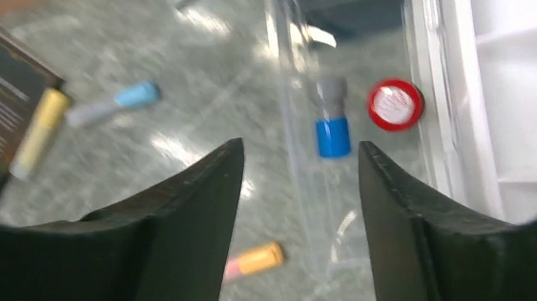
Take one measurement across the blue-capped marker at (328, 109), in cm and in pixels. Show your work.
Real span ≈ 6.4 cm
Edge pixels: (327, 78), (331, 157)
Span in pixels = √((331 − 327)² + (157 − 78)²) = 79 px
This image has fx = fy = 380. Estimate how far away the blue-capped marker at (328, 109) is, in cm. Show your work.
Distance from the camera = focal length × real span / span in pixels = 380 × 6.4 / 79 = 30.8 cm
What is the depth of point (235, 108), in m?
0.423
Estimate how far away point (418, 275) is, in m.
0.061
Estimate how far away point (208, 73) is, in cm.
43.2
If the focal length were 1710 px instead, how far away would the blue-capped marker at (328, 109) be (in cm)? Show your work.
Distance from the camera = focal length × real span / span in pixels = 1710 × 6.4 / 79 = 138.5 cm
